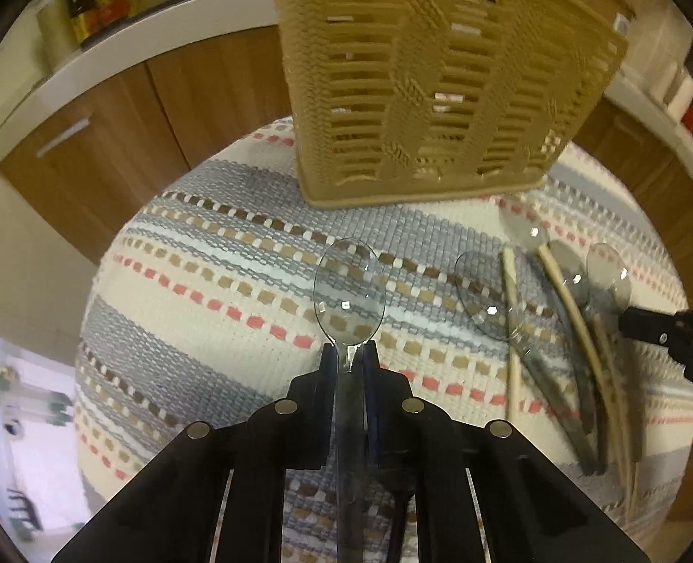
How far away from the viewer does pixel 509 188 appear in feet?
0.554

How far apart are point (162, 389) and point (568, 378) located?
23.2 centimetres

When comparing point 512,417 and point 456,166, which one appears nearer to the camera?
point 512,417

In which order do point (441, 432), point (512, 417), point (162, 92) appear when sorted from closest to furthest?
1. point (441, 432)
2. point (512, 417)
3. point (162, 92)

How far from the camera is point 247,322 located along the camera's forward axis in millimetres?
138

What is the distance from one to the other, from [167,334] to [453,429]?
0.146 metres

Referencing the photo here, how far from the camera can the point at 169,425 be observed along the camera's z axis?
0.376 feet

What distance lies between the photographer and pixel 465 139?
12.4 cm

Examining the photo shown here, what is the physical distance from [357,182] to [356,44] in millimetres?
79

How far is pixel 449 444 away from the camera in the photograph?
0.202 ft

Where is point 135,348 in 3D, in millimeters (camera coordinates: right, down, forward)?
(-123, 39, 129)

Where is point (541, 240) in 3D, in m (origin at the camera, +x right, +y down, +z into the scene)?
(0.133, -0.028, 0.159)

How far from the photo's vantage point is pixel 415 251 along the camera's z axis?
0.154 meters

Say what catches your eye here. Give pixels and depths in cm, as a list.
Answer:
- striped woven cloth [222, 272]: 14.8 cm
- tan slotted basket [443, 92]: 9.7 cm

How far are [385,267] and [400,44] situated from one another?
0.109 metres

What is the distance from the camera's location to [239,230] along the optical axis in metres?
0.159

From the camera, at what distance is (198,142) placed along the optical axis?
1.036ft

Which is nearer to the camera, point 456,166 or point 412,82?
point 412,82
